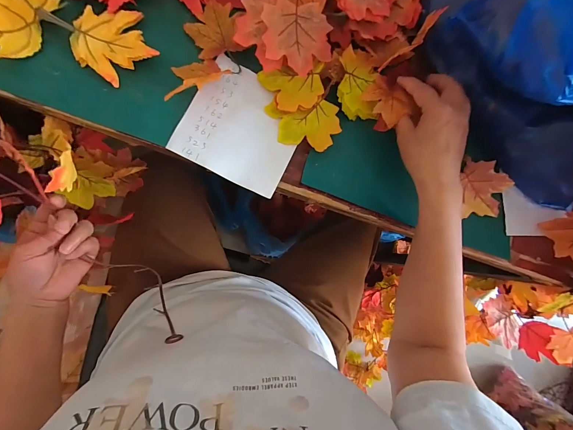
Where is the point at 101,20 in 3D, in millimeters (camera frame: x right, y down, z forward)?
(-216, -227, 339)

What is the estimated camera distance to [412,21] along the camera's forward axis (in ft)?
1.25

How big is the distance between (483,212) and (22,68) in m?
0.60

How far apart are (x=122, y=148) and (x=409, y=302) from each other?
58.3 centimetres

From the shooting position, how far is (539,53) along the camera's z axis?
0.25 metres

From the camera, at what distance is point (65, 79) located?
1.097ft

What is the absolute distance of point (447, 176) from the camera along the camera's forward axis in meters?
0.33

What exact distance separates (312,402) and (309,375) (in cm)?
2.6

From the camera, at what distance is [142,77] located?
13.84 inches

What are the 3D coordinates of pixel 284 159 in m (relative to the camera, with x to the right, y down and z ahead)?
(-0.003, -0.070, 0.366)

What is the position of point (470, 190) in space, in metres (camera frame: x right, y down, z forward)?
(0.267, -0.036, 0.420)

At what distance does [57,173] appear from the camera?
0.33 metres

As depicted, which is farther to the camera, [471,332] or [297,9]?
[471,332]

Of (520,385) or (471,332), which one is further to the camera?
(520,385)

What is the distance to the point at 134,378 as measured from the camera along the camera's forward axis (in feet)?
0.80

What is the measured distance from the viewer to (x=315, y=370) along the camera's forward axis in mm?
273

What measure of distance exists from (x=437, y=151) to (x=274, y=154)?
18.9cm

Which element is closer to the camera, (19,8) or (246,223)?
(19,8)

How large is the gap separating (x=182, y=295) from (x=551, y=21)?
49.7 cm

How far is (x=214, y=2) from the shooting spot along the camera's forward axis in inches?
14.38

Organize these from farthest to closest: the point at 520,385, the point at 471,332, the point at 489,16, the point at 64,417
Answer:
1. the point at 520,385
2. the point at 471,332
3. the point at 489,16
4. the point at 64,417

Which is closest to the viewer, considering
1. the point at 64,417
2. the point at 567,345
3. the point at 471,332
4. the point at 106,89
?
the point at 64,417

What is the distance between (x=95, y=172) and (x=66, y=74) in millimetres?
187
